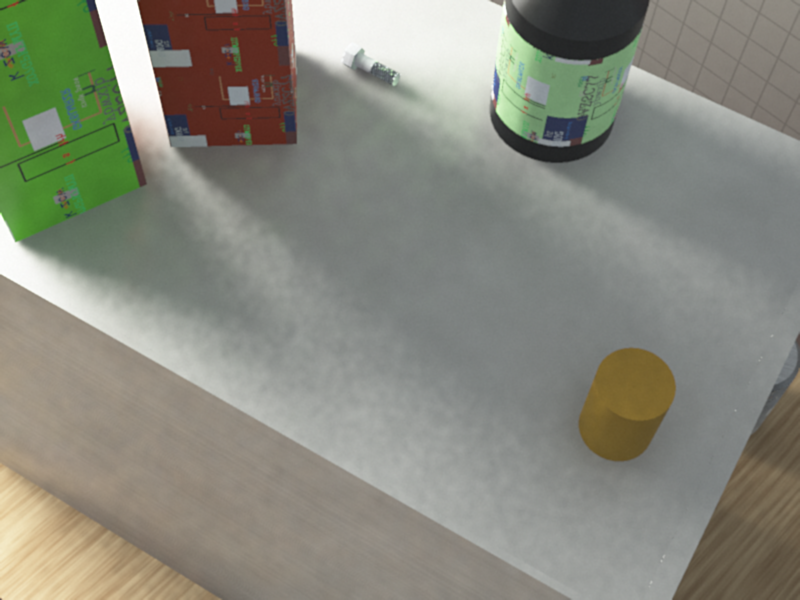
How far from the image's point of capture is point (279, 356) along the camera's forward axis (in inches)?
22.62

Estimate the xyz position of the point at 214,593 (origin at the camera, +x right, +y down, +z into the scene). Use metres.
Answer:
(-0.152, 0.241, 0.975)

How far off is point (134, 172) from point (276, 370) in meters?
0.130

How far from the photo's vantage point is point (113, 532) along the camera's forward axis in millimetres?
1003

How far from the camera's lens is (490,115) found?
2.126 feet

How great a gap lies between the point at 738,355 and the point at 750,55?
68.9 cm

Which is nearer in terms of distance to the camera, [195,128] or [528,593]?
[528,593]

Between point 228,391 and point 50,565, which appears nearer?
point 228,391

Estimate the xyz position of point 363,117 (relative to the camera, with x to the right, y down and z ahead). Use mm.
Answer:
(-20, -99, 647)

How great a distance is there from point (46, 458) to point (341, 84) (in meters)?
0.419

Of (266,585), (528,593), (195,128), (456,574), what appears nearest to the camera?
(528,593)

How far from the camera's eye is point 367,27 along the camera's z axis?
67.8 centimetres

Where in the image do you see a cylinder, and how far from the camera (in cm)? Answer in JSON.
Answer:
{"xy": [626, 404], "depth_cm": 51.4}

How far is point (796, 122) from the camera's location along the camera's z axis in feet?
3.934

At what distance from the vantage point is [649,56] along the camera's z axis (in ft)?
4.266

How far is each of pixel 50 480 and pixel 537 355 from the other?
0.540 m

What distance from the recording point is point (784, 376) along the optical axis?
0.970 metres

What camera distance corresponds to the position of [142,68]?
25.97 inches
